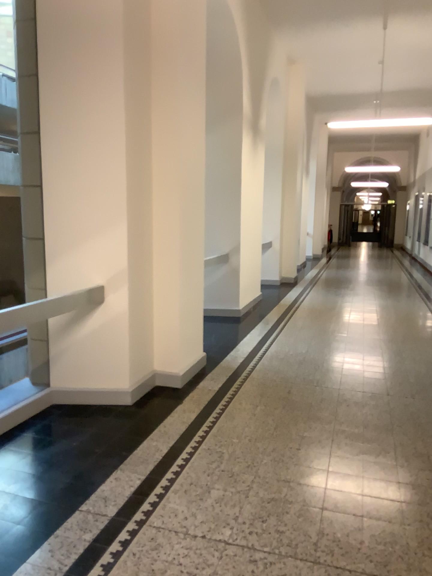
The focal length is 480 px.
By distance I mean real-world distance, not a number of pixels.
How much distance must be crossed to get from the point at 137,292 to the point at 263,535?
2104mm

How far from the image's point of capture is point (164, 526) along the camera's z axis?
7.61 feet

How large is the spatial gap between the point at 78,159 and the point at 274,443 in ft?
8.05

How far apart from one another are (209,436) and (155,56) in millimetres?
2969

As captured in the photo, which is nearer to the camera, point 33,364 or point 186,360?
point 33,364

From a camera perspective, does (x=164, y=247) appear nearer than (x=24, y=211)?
No

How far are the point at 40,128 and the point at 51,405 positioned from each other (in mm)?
2097

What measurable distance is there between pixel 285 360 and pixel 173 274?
158cm

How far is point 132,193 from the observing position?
3.69 meters

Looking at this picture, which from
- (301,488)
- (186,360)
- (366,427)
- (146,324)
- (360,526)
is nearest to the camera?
(360,526)

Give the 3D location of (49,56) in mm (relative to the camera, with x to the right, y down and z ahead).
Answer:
(-1199, -1648, 3420)

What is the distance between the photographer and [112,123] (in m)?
3.49

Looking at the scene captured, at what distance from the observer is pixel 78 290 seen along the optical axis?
3590 millimetres

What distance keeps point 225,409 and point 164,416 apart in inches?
18.8

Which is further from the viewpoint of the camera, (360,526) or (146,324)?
(146,324)

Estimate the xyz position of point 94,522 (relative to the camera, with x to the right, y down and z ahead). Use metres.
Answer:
(-0.60, 1.15, 2.34)

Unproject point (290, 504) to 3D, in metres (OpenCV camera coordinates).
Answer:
(0.39, 1.15, 2.52)

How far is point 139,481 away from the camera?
2689 millimetres

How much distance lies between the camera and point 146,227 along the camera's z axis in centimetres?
390

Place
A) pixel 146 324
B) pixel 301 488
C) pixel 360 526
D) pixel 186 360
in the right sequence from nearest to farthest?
1. pixel 360 526
2. pixel 301 488
3. pixel 146 324
4. pixel 186 360

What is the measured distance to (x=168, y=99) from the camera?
3.97 metres

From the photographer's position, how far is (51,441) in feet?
10.4

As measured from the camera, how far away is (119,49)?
11.2 feet
